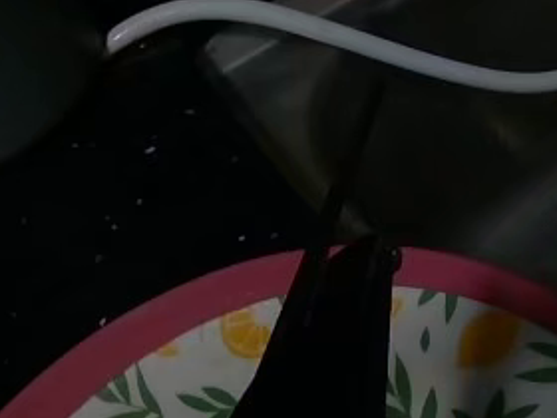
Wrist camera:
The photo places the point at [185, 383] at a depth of 0.228 m.
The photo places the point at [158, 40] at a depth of 0.365 m.
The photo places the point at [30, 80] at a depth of 0.326 m.
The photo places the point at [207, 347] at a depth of 0.230 m.
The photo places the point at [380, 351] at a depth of 0.088 m.
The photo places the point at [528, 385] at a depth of 0.189 m.
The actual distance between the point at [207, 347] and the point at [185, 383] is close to 0.011 m.
